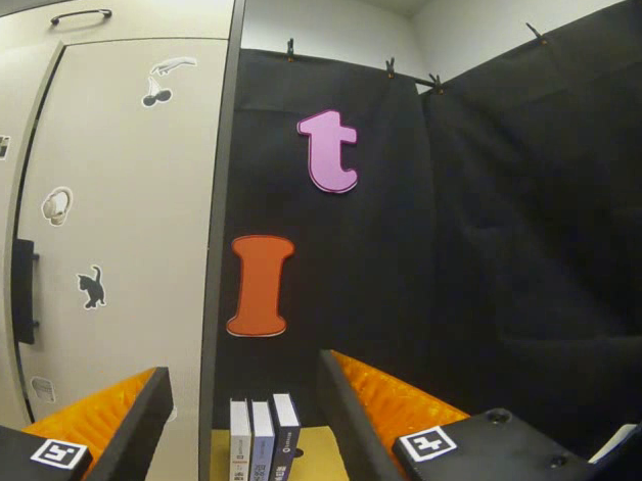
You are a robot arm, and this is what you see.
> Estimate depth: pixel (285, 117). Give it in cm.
approx. 99 cm
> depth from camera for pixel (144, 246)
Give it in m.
approx. 0.34 m
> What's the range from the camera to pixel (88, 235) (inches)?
approx. 12 in
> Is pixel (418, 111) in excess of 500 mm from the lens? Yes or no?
yes
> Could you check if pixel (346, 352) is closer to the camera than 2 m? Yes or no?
yes
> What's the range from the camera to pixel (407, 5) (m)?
approx. 1.93 m
